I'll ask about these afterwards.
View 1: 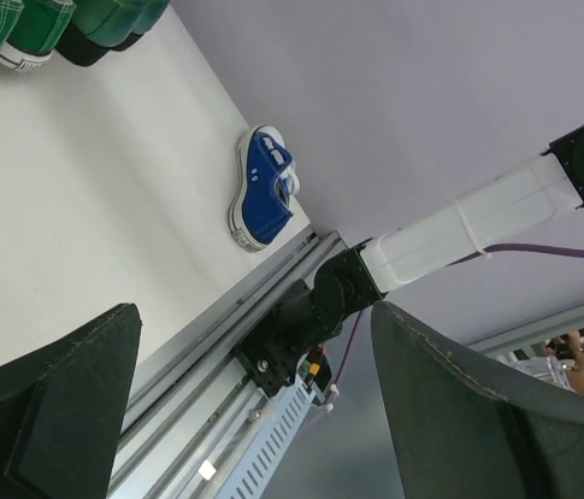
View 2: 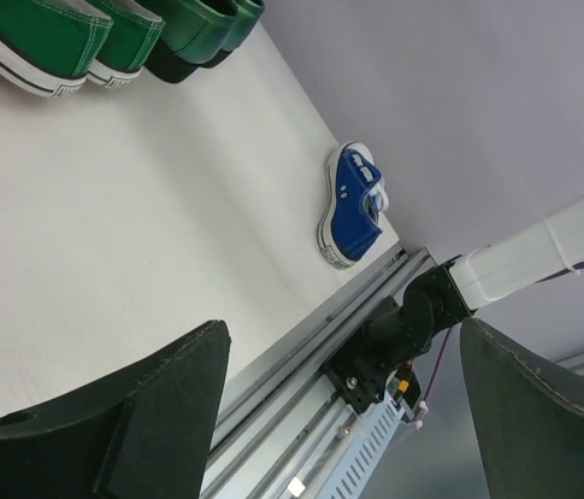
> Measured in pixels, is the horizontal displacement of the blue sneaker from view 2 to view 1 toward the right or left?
left
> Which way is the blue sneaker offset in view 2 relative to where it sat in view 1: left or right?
right
